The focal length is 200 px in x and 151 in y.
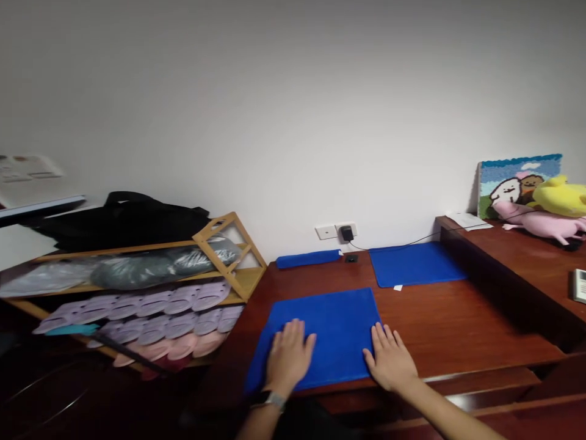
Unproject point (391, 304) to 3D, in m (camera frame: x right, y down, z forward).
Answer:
(0.305, 0.359, 0.566)

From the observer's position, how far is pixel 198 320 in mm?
1015

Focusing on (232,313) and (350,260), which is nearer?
(350,260)

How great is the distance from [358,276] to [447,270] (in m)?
0.35

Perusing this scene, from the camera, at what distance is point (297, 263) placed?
3.038 feet

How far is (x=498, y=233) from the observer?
1.692 feet

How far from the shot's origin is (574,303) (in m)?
0.24

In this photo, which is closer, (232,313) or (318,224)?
(318,224)

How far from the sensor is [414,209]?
2.473 ft

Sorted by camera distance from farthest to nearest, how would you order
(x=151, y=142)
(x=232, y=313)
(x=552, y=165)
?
(x=151, y=142), (x=232, y=313), (x=552, y=165)

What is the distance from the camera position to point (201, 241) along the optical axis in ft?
2.24

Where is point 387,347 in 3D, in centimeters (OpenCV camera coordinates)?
(22.7, 41.6, 43.7)

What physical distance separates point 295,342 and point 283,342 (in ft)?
0.11

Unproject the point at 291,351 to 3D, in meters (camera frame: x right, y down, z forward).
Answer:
(0.001, 0.415, 0.497)

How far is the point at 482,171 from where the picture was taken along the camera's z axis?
0.57 meters

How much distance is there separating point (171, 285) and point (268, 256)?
0.39 m

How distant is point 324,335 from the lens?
533 millimetres

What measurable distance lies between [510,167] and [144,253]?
1370mm

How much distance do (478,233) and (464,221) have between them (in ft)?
0.29

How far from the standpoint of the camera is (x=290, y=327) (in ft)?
1.85

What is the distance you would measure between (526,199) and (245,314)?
120.0 cm

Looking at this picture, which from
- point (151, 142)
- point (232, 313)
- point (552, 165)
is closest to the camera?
point (552, 165)
